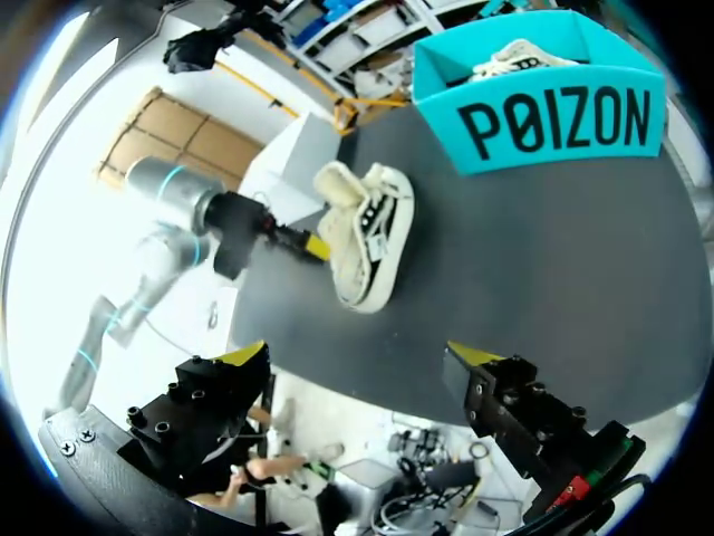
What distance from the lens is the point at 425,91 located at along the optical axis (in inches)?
10.93

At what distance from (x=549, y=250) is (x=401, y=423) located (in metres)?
0.930

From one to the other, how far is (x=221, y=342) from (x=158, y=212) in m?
1.131

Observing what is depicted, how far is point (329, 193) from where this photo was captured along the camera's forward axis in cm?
36.2

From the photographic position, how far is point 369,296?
1.110 feet

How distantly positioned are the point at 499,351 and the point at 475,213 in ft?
0.628

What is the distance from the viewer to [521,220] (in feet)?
0.833

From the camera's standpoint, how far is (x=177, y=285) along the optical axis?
1.224 metres

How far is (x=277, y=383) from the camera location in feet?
5.264

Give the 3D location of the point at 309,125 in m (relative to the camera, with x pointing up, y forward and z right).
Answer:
(0.387, 0.574, -0.131)

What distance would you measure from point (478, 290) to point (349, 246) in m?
0.203

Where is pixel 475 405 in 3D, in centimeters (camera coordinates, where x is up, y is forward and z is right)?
(-5.3, 6.9, 4.5)

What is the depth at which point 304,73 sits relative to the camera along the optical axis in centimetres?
153.4

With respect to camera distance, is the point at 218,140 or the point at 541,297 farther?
the point at 218,140

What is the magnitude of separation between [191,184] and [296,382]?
154.6 centimetres

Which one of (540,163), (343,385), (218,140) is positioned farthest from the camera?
(218,140)

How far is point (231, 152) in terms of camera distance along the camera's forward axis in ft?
4.607

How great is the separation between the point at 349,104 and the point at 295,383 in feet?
8.447

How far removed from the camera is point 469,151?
0.937ft

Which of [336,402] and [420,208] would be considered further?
[336,402]

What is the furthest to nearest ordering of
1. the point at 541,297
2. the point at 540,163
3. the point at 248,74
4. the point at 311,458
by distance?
the point at 248,74
the point at 311,458
the point at 540,163
the point at 541,297

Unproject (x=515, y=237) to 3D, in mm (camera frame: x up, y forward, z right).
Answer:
(34, 254, 206)

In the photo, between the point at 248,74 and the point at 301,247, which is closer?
the point at 301,247
